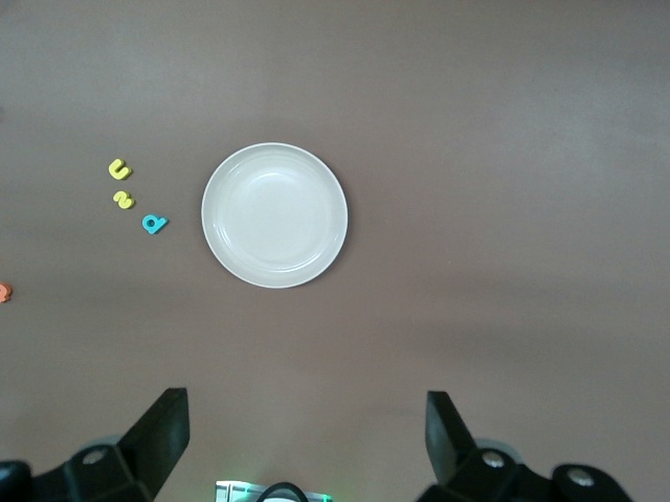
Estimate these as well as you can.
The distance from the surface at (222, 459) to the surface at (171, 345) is twenty-two centimetres.
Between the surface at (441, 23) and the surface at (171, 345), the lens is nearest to the surface at (441, 23).
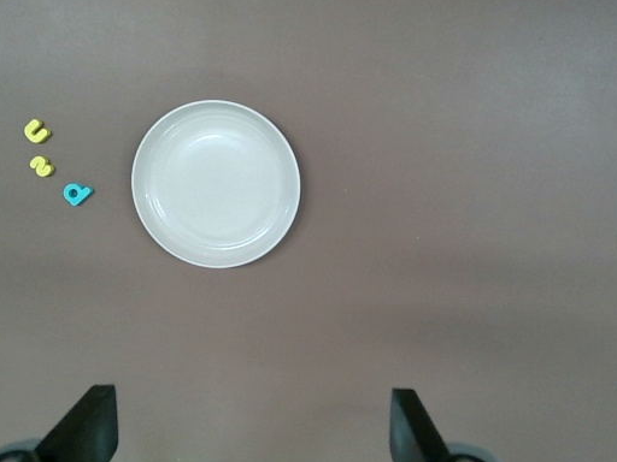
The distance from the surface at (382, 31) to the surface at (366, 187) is eighteen centimetres.
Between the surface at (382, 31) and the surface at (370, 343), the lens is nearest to the surface at (382, 31).
